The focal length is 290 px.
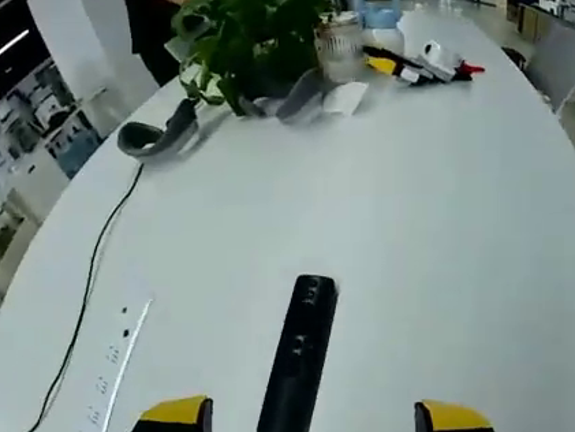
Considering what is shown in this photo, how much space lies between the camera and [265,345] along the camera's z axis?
242 mm

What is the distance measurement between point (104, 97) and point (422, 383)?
2.47 m

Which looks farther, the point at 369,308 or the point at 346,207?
the point at 346,207

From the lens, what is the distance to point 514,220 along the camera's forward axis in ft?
0.82

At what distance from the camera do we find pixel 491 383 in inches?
6.30

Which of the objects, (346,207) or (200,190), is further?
(200,190)

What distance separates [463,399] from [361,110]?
44.2cm

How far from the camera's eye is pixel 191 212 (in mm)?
393

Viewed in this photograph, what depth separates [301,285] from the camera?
25.7 cm

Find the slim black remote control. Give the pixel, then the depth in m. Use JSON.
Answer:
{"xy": [299, 357], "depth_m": 0.215}

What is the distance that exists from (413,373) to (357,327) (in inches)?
2.51

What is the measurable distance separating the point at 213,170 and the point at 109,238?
212 mm

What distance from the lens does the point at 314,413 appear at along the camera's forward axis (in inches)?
7.48

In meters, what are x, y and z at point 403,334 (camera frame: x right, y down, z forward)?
(0.097, 0.097, 0.213)

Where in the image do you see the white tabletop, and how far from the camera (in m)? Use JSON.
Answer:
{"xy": [452, 249], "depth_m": 0.251}

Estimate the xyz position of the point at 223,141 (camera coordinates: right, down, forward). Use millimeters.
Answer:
(-115, -134, 497)

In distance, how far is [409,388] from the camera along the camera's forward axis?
0.596 ft

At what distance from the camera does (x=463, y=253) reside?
245 mm

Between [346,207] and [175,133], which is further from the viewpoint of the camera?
[175,133]
